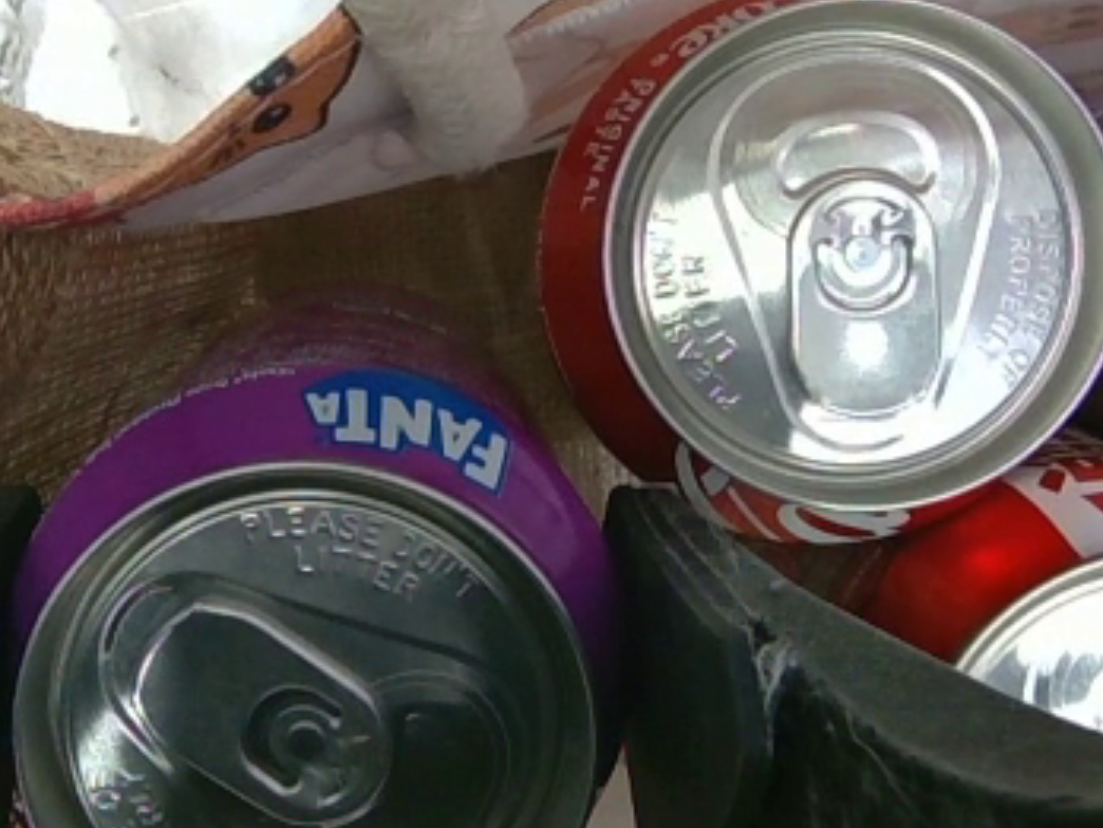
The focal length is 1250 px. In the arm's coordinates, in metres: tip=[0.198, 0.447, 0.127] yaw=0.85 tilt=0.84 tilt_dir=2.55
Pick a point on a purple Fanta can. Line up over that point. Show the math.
Purple Fanta can: at (302, 759)
Where the gripper would land: (329, 508)
Error right in the image: about 0.003 m
Error up in the image: about -0.017 m
Image right, in the arm's axes = (cos(yaw), sin(yaw)) = (cos(0.85), sin(0.85)) = (0.660, 0.751)
Image up, in the arm's axes = (-sin(yaw), cos(yaw)) = (-0.751, 0.660)
Move = error right * image right + error up * image up = 0.003 * (0.660, 0.751) + (-0.017) * (-0.751, 0.660) = (0.015, -0.009) m
New position = tip + move = (0.198, 0.447) + (0.015, -0.009) = (0.213, 0.438) m
Distance to move = sqrt(0.015^2 + (-0.009)^2) = 0.017 m
Lined up already (within 0.02 m)? 0.017 < 0.02, so yes
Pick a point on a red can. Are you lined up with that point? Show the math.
Red can: at (841, 255)
Where the gripper would land: (329, 508)
Error right in the image: about 0.056 m
Error up in the image: about 0.029 m
Image right, in the arm's axes = (cos(yaw), sin(yaw)) = (cos(0.85), sin(0.85)) = (0.660, 0.751)
Image up, in the arm's axes = (-sin(yaw), cos(yaw)) = (-0.751, 0.660)
Move = error right * image right + error up * image up = 0.056 * (0.660, 0.751) + 0.029 * (-0.751, 0.660) = (0.015, 0.061) m
New position = tip + move = (0.198, 0.447) + (0.015, 0.061) = (0.213, 0.508) m
Distance to move = sqrt(0.015^2 + 0.061^2) = 0.063 m
Lined up (within 0.02 m)? 0.063 >= 0.02, so no
